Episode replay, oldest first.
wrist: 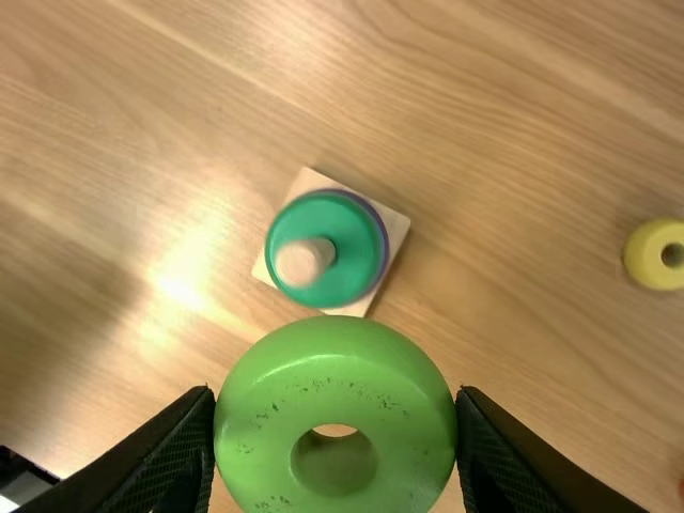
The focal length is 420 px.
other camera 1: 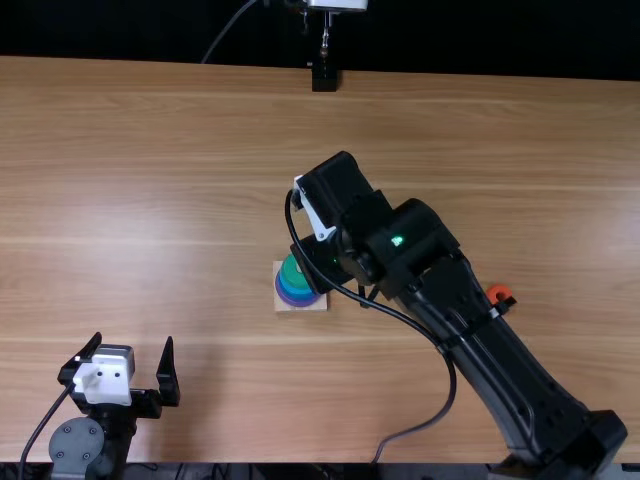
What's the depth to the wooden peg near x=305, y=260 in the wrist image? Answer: It's 12 centimetres away.
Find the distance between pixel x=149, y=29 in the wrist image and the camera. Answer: 30 centimetres.
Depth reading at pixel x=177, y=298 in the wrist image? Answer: Approximately 31 centimetres.
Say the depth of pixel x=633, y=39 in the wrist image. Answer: It's about 28 centimetres away.
